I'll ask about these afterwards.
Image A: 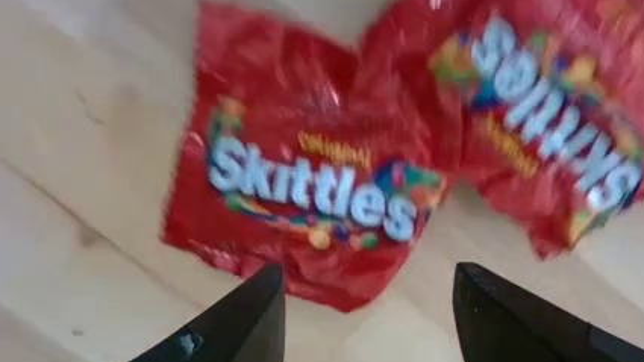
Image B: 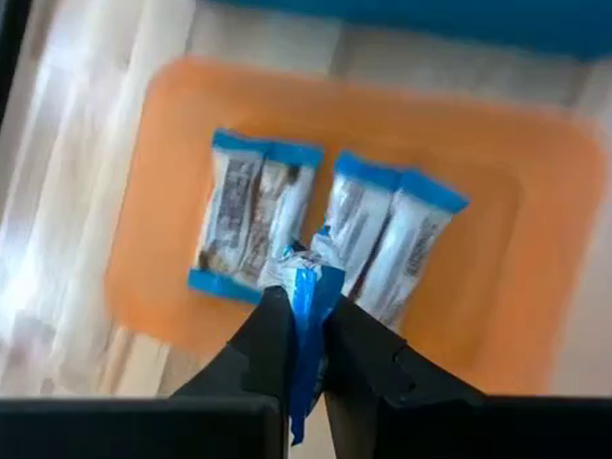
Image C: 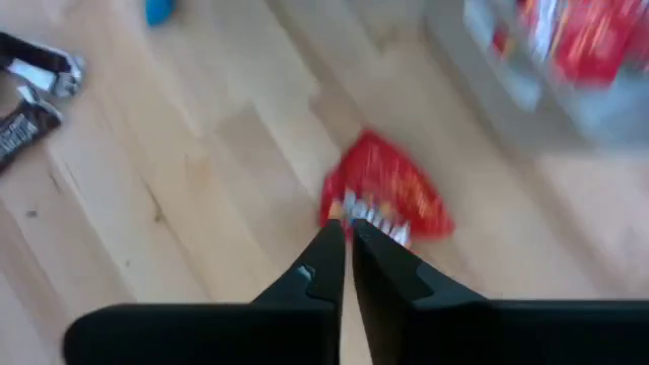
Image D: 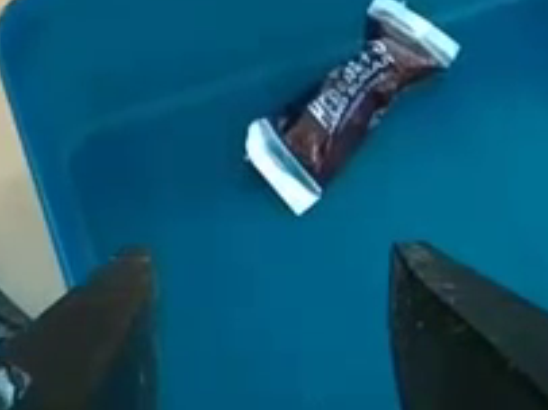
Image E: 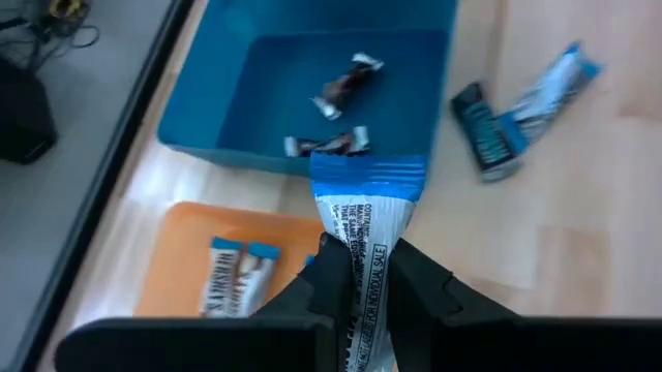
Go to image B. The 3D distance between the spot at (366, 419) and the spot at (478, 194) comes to 6.9 inches.
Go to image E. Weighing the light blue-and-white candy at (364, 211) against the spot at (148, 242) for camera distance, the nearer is the light blue-and-white candy at (364, 211).
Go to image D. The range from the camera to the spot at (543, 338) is 3.3 inches.
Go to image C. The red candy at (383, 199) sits 7.9 inches from the camera.
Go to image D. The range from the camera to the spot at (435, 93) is 12.0 inches.
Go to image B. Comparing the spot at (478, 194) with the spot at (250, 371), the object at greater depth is the spot at (478, 194).
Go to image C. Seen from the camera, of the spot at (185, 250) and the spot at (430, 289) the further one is the spot at (185, 250).
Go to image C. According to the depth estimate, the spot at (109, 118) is 8.7 inches from the camera.
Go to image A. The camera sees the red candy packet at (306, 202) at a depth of 5.0 inches.
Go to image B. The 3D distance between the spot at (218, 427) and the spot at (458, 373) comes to 8.5 inches.
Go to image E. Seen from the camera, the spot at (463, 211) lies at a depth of 10.4 inches.
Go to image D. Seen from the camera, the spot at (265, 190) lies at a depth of 11.2 inches.
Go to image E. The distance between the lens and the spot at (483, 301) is 2.5 inches.
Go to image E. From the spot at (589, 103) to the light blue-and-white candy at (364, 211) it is 10.3 inches.
